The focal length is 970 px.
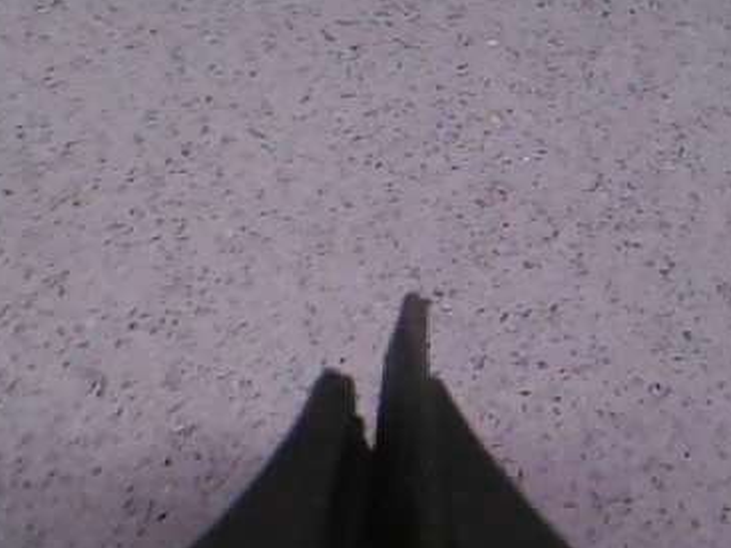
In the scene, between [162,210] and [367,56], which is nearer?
[162,210]

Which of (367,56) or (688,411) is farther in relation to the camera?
(367,56)

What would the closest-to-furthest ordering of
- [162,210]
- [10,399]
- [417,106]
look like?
[10,399], [162,210], [417,106]

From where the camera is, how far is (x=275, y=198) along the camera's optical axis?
0.32 meters

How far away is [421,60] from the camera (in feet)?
1.15

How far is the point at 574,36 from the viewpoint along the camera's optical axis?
36.3 centimetres

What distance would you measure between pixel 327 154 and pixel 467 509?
251mm

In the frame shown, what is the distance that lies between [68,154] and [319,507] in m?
0.26

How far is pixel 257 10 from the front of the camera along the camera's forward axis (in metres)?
0.35

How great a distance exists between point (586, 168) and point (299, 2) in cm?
12.2

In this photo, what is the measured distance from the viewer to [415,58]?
0.35 meters

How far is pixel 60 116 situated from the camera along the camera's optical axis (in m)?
0.33

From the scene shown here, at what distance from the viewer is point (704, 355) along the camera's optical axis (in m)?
0.30

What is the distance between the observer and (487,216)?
1.050 feet

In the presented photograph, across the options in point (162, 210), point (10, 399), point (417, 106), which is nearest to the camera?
point (10, 399)

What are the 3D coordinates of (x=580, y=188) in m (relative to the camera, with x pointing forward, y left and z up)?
(0.329, -0.073, 0.029)

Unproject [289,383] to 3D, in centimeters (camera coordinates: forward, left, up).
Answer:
(28.8, 2.2, -3.2)

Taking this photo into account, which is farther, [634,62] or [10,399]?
[634,62]

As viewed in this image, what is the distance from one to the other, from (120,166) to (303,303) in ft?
0.25

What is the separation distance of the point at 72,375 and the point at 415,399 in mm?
200

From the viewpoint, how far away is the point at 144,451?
27.5 centimetres

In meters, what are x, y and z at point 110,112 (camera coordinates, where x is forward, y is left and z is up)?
(0.327, 0.085, 0.054)

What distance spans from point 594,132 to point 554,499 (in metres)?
0.13
